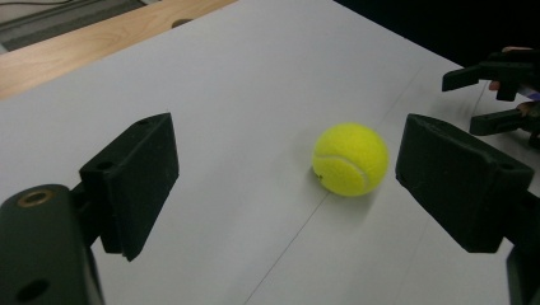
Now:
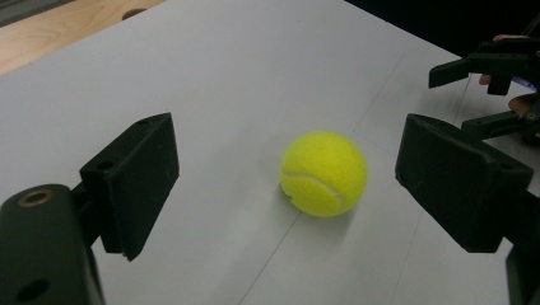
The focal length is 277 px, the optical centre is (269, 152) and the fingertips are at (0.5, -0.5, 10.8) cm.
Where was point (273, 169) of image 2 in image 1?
[303, 157]
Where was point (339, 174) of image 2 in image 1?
[365, 156]
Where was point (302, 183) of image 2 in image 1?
[333, 163]
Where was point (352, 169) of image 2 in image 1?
[376, 153]
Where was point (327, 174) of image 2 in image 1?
[356, 155]
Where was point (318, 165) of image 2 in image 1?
[348, 148]
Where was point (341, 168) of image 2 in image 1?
[368, 151]
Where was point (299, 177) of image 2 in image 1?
[331, 158]
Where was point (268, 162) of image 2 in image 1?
[298, 150]
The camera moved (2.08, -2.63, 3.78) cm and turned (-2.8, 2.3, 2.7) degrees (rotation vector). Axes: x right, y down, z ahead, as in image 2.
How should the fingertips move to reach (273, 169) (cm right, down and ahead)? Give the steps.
In image 1: (303, 157)
Lens distortion: small
Corrected for the turn = (303, 157) rotated by (2.8, -2.3, -2.7) degrees = (292, 142)
Shift in y = 142 - 169 = -27 px
Pixels from centre = 142 - 152 = -10 px
Depth = (focal length * move down - pixels from centre * move ahead) / shift = (277 * (-2.63) - (-10) * 3.78) / (-27) = (-728.51 - (-37.8)) / (-27) = -690.71 / (-27) = 25.6 cm
Right of the camera = (x - centre x) * depth / focal length = (273 - 269) * 25.6 / 277 = 0.4 cm
Down from the camera = (y - centre y) * depth / focal length = (169 - 152) * 25.6 / 277 = 1.6 cm
Offset = (right, down, depth) - fingertips = (0.4, 1.6, 25.6) - (0.5, -0.5, 10.8) = (-0.1, 2.1, 14.8) cm
Would the fingertips close on that exact spot? no
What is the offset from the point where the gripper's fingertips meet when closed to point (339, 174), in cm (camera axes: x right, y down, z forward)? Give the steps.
In image 1: (365, 156)
Lens distortion: small
Corrected for the turn = (365, 156) rotated by (2.8, -2.3, -2.7) degrees = (353, 138)
Shift in y = 138 - 174 = -36 px
Pixels from centre = 138 - 152 = -14 px
Depth = (focal length * move down - pixels from centre * move ahead) / shift = (277 * (-2.63) - (-14) * 3.78) / (-36) = (-728.51 - (-52.92)) / (-36) = -675.59 / (-36) = 18.8 cm
Right of the camera = (x - centre x) * depth / focal length = (339 - 269) * 18.8 / 277 = 4.8 cm
Down from the camera = (y - centre y) * depth / focal length = (174 - 152) * 18.8 / 277 = 1.5 cm
Offset = (right, down, depth) - fingertips = (4.8, 1.5, 18.8) - (0.5, -0.5, 10.8) = (4.3, 2.0, 8.0) cm
Would the fingertips close on that exact spot? no
